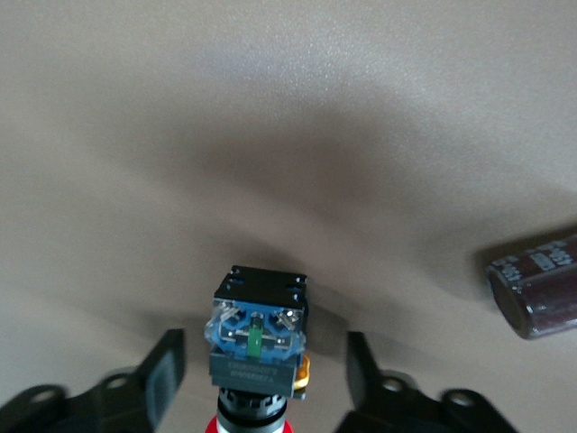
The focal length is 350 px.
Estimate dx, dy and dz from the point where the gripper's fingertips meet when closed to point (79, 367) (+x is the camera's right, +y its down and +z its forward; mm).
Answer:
(-94, 14, 8)

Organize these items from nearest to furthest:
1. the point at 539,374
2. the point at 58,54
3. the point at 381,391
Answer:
the point at 381,391 < the point at 58,54 < the point at 539,374

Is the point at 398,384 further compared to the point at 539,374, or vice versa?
the point at 539,374

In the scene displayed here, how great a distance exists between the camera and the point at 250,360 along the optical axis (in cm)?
12.7

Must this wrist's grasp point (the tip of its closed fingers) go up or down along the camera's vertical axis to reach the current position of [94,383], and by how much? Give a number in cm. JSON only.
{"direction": "down", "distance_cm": 2.4}

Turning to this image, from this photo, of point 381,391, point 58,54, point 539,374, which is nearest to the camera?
point 381,391

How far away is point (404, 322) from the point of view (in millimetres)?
149

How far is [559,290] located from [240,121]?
12.5cm

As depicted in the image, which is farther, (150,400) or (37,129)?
(37,129)

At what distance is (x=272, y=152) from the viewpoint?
0.437ft

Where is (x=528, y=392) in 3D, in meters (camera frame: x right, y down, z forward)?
(0.106, 0.078, 0.153)

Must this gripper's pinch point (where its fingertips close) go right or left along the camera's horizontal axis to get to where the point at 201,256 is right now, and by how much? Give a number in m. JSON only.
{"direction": "left", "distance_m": 0.027}

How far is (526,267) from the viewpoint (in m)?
0.120

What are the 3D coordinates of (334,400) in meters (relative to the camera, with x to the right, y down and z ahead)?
(0.020, 0.086, 0.164)

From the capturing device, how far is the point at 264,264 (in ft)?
0.482

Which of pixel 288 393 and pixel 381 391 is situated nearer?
pixel 381 391

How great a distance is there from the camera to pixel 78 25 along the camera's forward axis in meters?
0.126

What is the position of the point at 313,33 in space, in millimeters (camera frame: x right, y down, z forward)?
(8, -64, 120)

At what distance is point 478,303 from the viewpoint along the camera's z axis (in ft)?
0.470

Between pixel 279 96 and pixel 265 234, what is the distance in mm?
54

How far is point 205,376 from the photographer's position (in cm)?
16.6

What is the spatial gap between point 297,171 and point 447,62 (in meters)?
0.064

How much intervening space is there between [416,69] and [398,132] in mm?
22

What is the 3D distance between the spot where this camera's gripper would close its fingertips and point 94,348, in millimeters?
84

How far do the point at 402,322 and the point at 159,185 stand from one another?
11.7 centimetres

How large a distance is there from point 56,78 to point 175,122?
0.049 metres

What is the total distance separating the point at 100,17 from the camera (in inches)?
4.90
